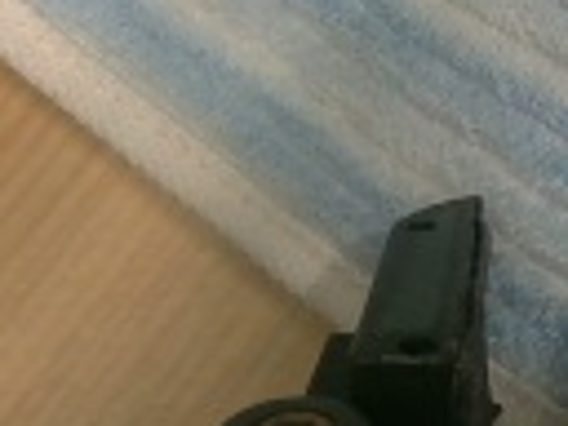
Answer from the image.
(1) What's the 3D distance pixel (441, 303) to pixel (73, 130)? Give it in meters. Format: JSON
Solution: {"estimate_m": 0.069}
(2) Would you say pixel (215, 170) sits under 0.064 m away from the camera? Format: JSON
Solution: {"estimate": false}
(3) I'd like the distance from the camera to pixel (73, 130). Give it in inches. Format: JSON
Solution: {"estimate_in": 5.3}
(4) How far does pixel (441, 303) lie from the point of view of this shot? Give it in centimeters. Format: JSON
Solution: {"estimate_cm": 8.0}
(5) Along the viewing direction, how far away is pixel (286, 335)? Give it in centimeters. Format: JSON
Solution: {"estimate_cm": 12.2}
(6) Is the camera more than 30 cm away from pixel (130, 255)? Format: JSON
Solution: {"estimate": false}
